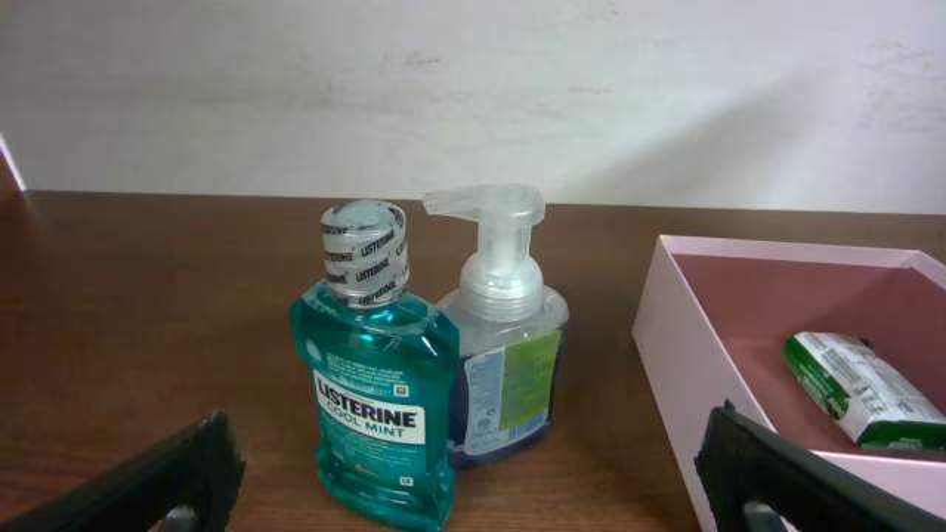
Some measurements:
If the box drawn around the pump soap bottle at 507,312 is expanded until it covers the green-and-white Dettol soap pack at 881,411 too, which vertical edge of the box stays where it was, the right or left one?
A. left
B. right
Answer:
A.
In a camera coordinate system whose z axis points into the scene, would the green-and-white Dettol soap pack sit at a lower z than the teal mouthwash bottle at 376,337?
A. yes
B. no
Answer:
B.
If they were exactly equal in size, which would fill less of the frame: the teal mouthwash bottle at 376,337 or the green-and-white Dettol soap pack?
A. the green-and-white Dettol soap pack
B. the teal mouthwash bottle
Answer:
A.
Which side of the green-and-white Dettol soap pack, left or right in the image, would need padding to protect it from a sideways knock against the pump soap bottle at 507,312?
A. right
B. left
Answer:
B.
